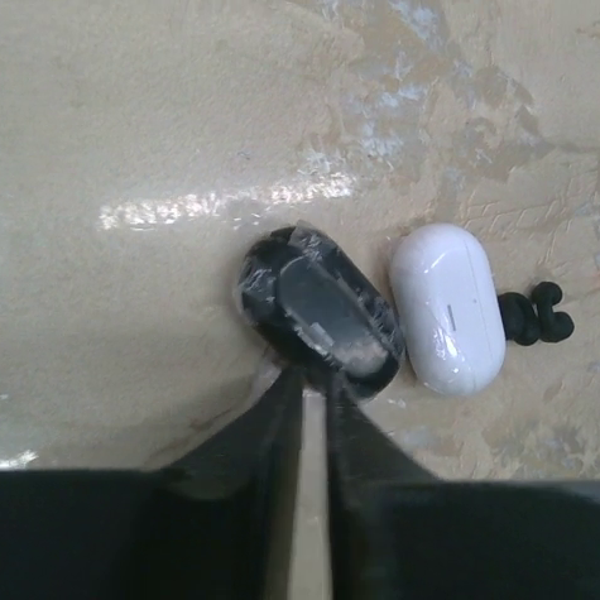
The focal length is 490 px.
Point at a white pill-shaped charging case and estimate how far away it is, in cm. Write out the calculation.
Pixel: (442, 284)
Endpoints: (428, 226), (470, 393)
Apparent size = sqrt((470 - 428)^2 + (393 - 226)^2) = 172 px
Actual size ≈ 6.4 cm
Distance = focal length * actual size / apparent size = 490 * 6.4 / 172 = 18.2 cm
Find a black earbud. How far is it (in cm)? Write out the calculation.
Pixel: (555, 322)
Endpoints: (546, 282), (559, 340)
Apparent size = sqrt((559 - 546)^2 + (340 - 282)^2) = 59 px
Actual size ≈ 2.6 cm
Distance = focal length * actual size / apparent size = 490 * 2.6 / 59 = 21.6 cm
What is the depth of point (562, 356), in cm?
23.6
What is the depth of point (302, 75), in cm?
17.9
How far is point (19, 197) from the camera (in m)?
0.142
